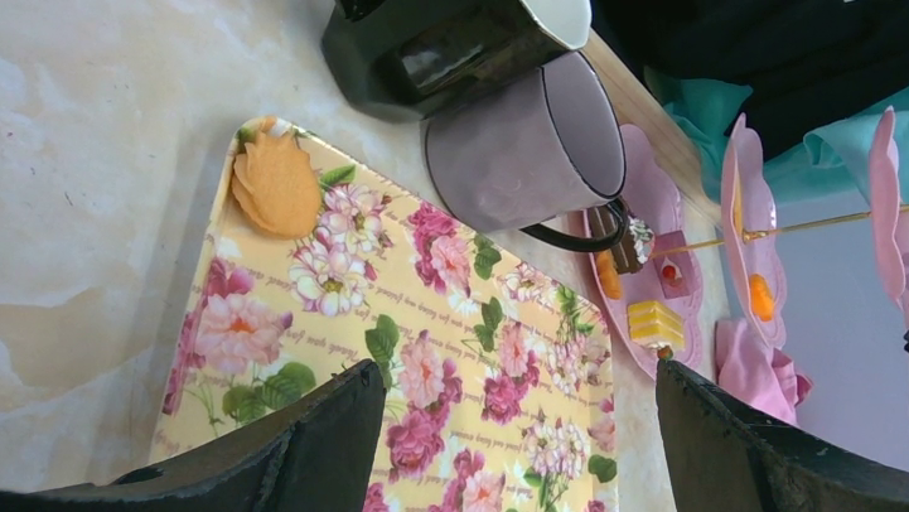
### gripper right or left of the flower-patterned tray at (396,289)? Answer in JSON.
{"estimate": "right"}

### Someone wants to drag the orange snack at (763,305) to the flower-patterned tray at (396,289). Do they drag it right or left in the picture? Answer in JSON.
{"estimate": "left"}

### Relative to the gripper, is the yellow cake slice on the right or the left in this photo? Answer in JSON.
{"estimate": "right"}

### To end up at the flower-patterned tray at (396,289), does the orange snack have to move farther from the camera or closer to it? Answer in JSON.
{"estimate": "closer"}

